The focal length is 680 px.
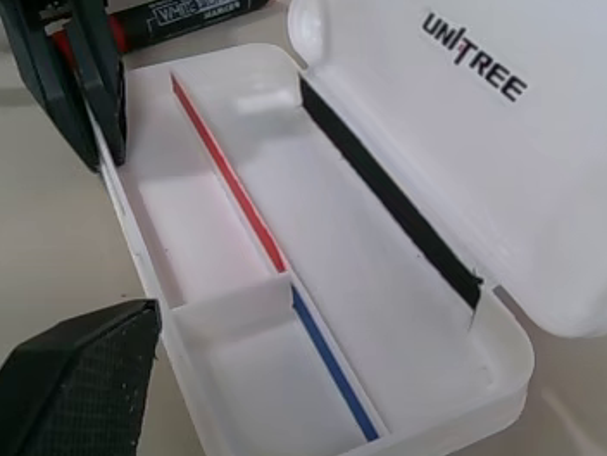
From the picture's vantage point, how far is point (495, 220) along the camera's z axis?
0.664 ft

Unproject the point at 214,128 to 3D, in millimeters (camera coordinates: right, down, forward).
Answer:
(-36, -40, 281)

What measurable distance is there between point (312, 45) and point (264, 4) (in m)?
0.089

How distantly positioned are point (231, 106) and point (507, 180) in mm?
135

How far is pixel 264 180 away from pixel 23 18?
10.5 cm

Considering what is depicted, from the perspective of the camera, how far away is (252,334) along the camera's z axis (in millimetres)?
211

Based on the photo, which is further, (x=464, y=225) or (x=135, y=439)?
(x=464, y=225)

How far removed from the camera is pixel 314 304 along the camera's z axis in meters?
0.209

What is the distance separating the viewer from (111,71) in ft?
0.850

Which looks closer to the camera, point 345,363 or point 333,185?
point 345,363

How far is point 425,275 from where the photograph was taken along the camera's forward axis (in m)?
0.224

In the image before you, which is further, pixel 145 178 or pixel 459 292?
pixel 145 178

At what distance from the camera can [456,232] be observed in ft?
0.702

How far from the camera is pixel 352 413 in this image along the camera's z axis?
7.41 inches

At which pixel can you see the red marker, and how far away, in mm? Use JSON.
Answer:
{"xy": [200, 4], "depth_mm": 343}

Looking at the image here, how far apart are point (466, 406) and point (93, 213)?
6.19 inches

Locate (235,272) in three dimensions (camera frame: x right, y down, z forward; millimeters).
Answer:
(-23, 15, 233)

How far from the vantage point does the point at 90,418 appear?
75 millimetres
